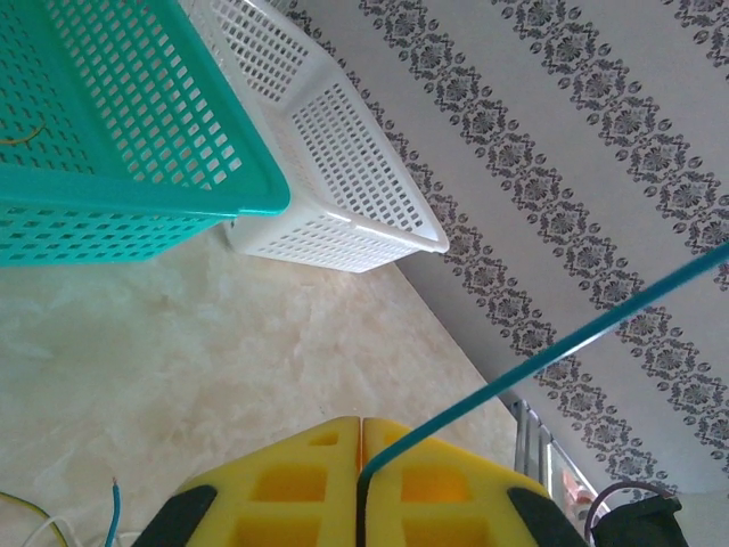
finger alignment to the teal basket at <148, 153> = 151 mm left, then 12 mm up.
tool tip to the white basket at <358, 215> = 263 mm.
estimated depth of the teal basket at <148, 153> = 317 mm.
